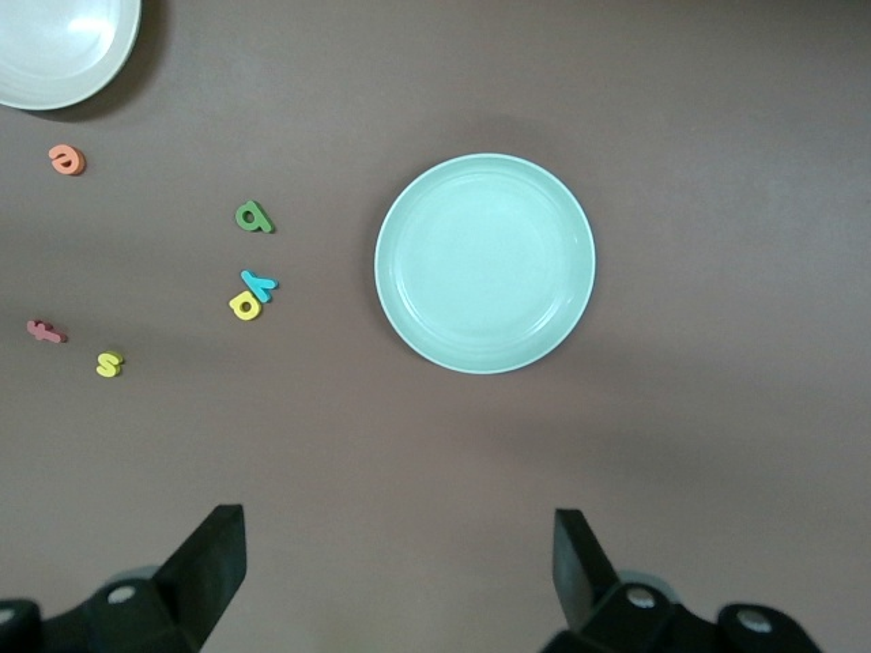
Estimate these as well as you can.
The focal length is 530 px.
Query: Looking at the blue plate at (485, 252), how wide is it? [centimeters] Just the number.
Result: 19.7
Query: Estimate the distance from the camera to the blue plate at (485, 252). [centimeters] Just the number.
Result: 49.1
